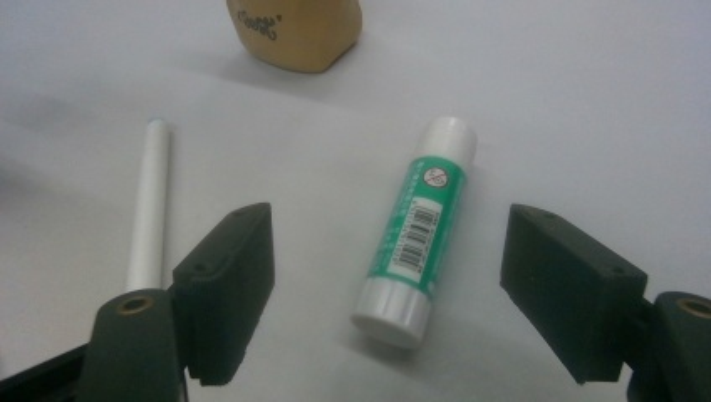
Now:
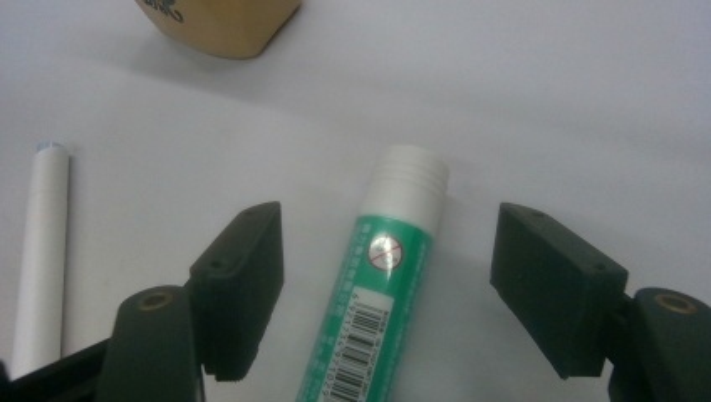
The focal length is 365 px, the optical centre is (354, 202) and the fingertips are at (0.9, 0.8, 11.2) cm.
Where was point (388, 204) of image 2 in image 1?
[435, 150]
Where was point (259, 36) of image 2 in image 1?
[328, 55]
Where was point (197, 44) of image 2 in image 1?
[279, 59]
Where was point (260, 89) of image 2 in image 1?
[324, 94]
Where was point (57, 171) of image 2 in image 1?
[164, 137]
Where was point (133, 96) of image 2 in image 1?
[221, 94]
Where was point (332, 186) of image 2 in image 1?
[383, 158]
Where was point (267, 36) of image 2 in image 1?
[332, 58]
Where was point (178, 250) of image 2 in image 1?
[256, 196]
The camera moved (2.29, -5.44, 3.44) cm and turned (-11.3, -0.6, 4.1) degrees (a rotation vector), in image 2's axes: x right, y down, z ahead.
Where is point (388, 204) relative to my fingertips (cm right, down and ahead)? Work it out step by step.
Match in image 1: (435, 150)
Lens distortion: small
Without the rotation = (435, 150) rotated by (11.3, 0.6, -4.1) degrees = (436, 67)
Parallax in y = 67 - 204 = -137 px
Pixels from centre = 67 - 202 = -135 px
Depth = (focal length * move down - pixels from centre * move ahead) / parallax = (365 * (-5.44) - (-135) * 3.44) / (-137) = (-1985.6 - (-464.4)) / (-137) = -1521.2 / (-137) = 11.1 cm
Right of the camera = (x - centre x) * depth / focal length = (388 - 354) * 11.1 / 365 = 1.0 cm
Down from the camera = (y - centre y) * depth / focal length = (204 - 202) * 11.1 / 365 = 0.1 cm
Offset = (right, down, depth) - fingertips = (1.0, 0.1, 11.1) - (0.9, 0.8, 11.2) = (0.1, -0.7, -0.1) cm
Between the fingers? yes
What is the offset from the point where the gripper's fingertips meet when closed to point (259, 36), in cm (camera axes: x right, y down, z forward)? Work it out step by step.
Match in image 1: (328, 55)
Lens distortion: small
Without the rotation = (328, 55) rotated by (11.3, 0.6, -4.1) degrees = (315, -34)
Parallax in y = -34 - 36 = -70 px
Pixels from centre = -34 - 202 = -236 px
Depth = (focal length * move down - pixels from centre * move ahead) / parallax = (365 * (-5.44) - (-236) * 3.44) / (-70) = (-1985.6 - (-811.84)) / (-70) = -1173.76 / (-70) = 16.8 cm
Right of the camera = (x - centre x) * depth / focal length = (259 - 354) * 16.8 / 365 = -4.4 cm
Down from the camera = (y - centre y) * depth / focal length = (36 - 202) * 16.8 / 365 = -7.6 cm
Offset = (right, down, depth) - fingertips = (-4.4, -7.6, 16.8) - (0.9, 0.8, 11.2) = (-5.3, -8.4, 5.6) cm
Between the fingers? no
